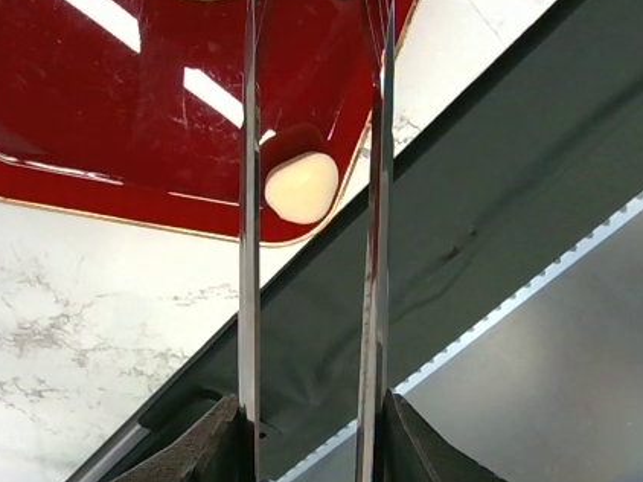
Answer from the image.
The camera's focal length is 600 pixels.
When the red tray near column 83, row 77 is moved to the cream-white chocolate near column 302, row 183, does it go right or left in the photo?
Right.

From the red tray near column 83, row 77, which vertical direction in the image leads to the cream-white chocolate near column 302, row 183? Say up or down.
Down.

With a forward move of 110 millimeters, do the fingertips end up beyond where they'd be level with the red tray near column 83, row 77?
No.

